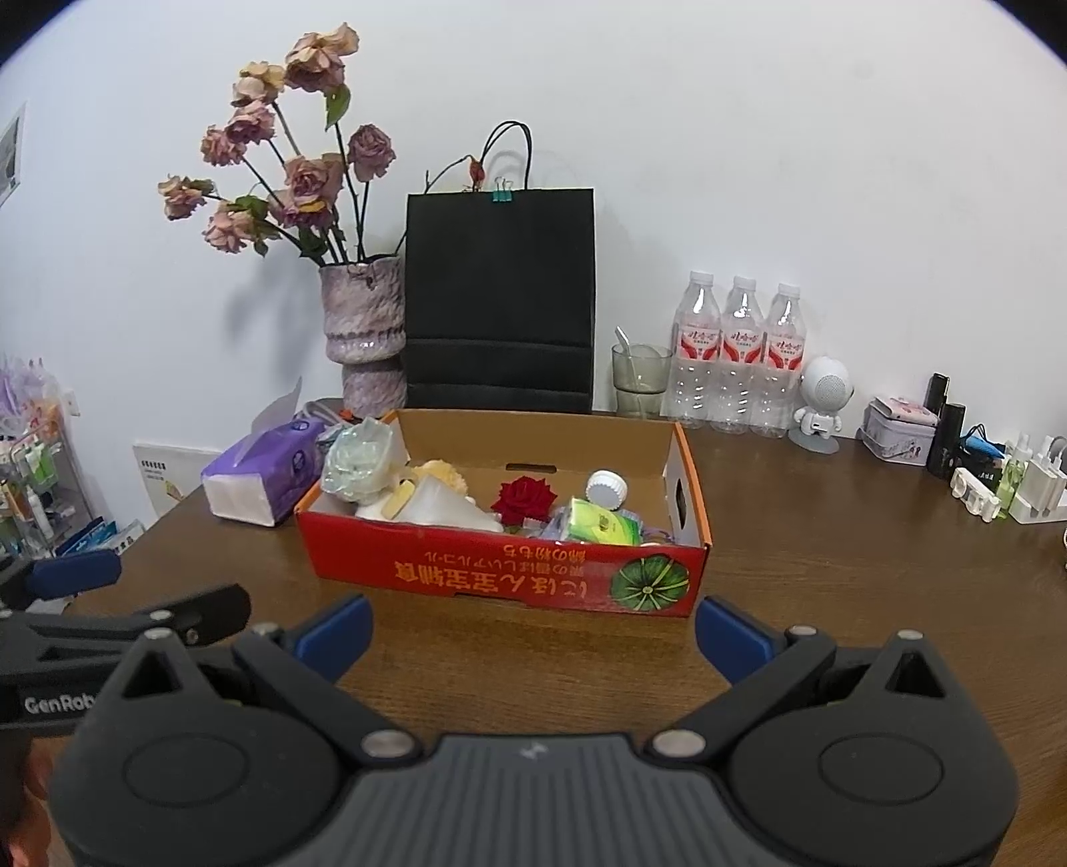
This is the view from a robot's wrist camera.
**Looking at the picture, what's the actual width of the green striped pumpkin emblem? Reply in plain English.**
I'd say 6.0 cm.

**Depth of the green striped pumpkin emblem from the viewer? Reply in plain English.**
The green striped pumpkin emblem sits about 35.4 cm away.

